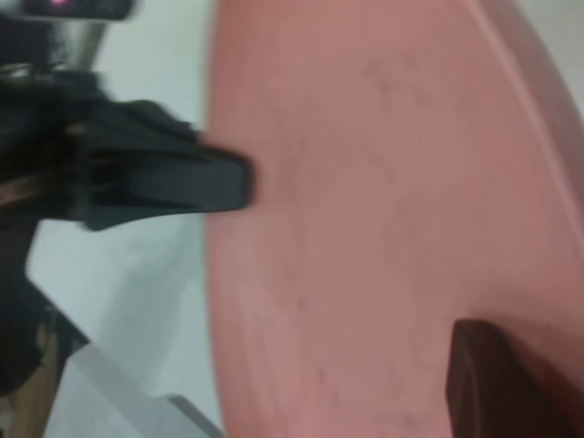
Tell me if the spot at pixel (198, 242) is farther away than the spot at pixel (181, 417). Yes or no?
Answer:
No.
Tell me if the spot at pixel (574, 77) is farther away than the spot at pixel (105, 75). Yes or no?
Answer:
No.
Tell me if the spot at pixel (110, 419) is farther away than the spot at pixel (168, 384). Yes or no?
Answer:
Yes.
Find the distance between the spot at pixel (526, 348) and the camera.
Answer:
About 11.3 cm.
